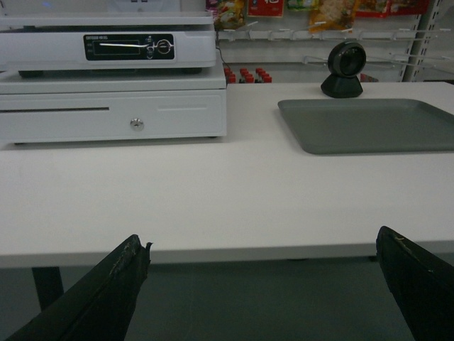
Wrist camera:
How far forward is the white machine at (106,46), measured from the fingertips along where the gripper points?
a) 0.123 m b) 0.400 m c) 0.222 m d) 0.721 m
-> b)
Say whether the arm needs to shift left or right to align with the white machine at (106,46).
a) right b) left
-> b)
